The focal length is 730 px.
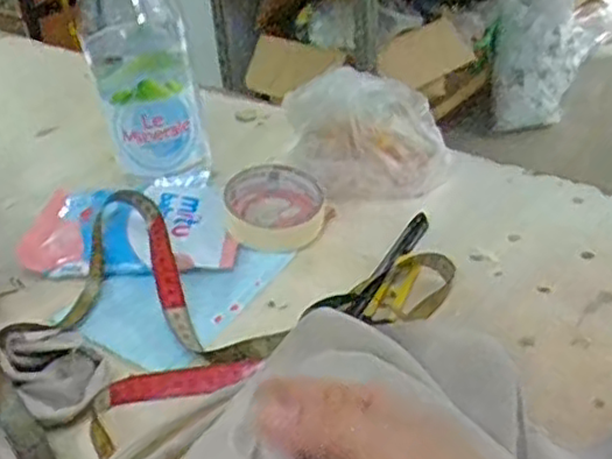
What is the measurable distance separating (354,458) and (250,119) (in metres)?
0.604

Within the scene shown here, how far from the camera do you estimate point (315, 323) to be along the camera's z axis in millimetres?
452

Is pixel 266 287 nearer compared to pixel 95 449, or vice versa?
pixel 95 449

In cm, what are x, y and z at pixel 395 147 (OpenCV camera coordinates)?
(7.5, -6.9, 60.7)

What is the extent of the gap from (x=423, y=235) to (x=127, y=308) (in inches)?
9.21

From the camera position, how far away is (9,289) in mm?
589

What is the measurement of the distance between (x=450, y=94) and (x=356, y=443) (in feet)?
6.501

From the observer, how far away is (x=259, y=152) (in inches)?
29.27

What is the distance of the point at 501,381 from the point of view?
0.400 m

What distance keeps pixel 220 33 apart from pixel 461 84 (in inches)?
27.42

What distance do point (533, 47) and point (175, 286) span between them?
197.1 cm

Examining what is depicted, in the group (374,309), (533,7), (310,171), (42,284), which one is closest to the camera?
(374,309)

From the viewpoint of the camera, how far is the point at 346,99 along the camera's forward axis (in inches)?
23.27

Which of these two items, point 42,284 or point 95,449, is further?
point 42,284

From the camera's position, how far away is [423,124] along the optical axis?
2.071ft

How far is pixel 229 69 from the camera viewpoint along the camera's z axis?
6.615 feet

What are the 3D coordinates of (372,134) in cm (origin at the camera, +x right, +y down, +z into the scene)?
(5.4, -7.8, 59.4)

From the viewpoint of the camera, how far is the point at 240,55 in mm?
1979

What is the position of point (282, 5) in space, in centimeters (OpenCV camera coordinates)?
(-6.1, -58.8, 191.3)

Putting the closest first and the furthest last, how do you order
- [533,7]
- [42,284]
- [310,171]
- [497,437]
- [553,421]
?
1. [497,437]
2. [553,421]
3. [42,284]
4. [310,171]
5. [533,7]

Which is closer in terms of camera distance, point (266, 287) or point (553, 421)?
point (553, 421)

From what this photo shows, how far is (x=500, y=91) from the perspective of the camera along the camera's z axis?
227.4 cm

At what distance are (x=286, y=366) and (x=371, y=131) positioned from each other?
0.783 ft
